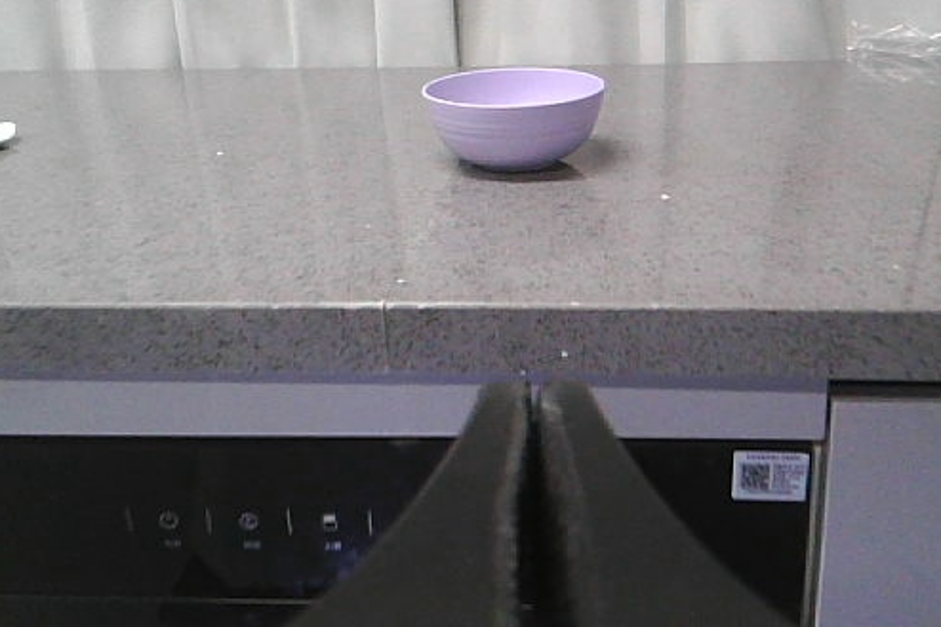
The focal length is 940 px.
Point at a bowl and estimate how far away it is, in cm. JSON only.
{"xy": [509, 121], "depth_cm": 62.3}
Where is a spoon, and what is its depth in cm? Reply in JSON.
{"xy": [0, 140], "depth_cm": 77.1}
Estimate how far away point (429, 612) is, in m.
0.07
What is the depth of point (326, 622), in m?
0.07
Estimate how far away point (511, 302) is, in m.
0.47
